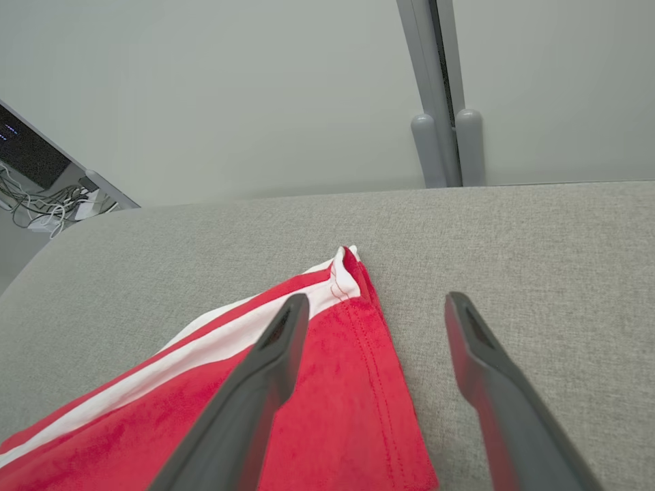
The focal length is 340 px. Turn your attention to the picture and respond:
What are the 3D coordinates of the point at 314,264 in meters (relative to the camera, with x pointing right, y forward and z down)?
(-0.010, 0.261, 0.015)

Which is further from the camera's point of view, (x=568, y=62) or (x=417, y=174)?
(x=417, y=174)

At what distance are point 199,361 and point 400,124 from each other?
0.483 m

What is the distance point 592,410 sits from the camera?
0.128 meters

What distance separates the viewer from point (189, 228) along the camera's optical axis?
1.261 ft

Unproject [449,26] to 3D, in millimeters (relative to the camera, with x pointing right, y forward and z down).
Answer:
(152, 421, -276)

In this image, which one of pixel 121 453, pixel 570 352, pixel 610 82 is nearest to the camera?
pixel 570 352

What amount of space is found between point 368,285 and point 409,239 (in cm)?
5.0

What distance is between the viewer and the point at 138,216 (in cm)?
47.5

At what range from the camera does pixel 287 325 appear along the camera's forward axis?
0.293 feet

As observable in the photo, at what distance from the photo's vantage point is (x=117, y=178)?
101.8 centimetres

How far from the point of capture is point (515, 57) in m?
0.416

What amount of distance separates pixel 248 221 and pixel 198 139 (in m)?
0.514

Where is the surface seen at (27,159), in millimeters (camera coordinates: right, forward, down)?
(-1372, 1692, -389)

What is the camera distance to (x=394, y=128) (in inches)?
22.39

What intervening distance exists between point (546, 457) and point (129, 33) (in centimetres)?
78.3

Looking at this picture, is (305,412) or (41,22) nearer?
(305,412)

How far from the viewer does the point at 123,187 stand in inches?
41.52

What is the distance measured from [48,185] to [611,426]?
220.8 centimetres

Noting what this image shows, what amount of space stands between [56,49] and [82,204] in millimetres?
900

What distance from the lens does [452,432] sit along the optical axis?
14.7 centimetres

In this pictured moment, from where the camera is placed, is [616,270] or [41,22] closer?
[616,270]

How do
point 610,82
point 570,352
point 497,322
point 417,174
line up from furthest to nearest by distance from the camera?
point 417,174 > point 610,82 > point 497,322 > point 570,352
